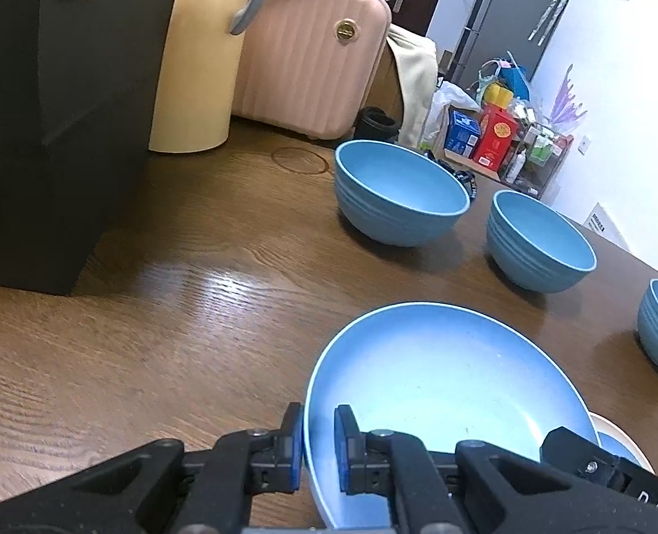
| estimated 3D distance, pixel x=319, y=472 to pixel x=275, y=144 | 53.0 centimetres |
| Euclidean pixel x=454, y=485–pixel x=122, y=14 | 36.7 centimetres |
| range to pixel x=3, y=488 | 16.9 centimetres |
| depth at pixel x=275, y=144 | 59.5 centimetres |
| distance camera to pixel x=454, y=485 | 8.7 centimetres |
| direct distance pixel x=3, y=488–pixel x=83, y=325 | 14.2 centimetres |
